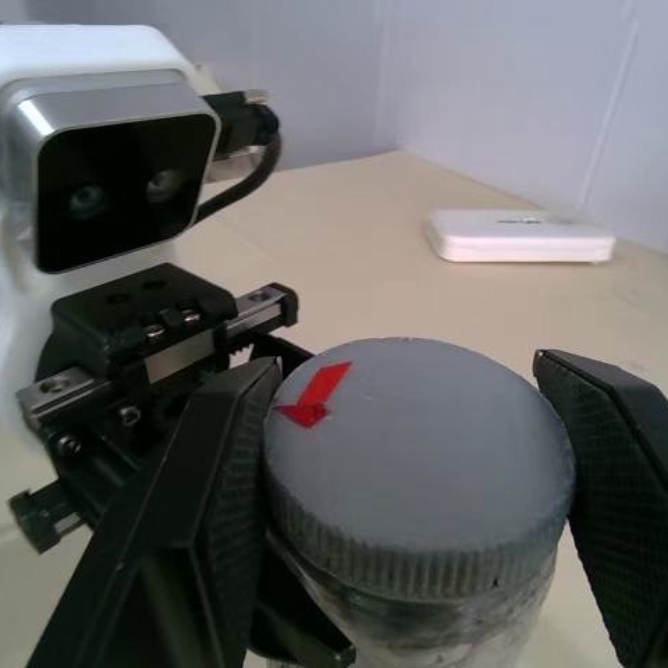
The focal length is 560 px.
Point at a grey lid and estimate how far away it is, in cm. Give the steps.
Position in the image: (414, 447)
Endpoints: (267, 468), (572, 468)
Apparent span = 572 − 267 = 305 px
Actual span ≈ 4.4 cm
Depth = focal length × actual span ÷ apparent span = 560 × 4.4 ÷ 305 = 8.1 cm
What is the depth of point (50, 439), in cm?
12.3
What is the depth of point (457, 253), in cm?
62.5
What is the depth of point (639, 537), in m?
0.066
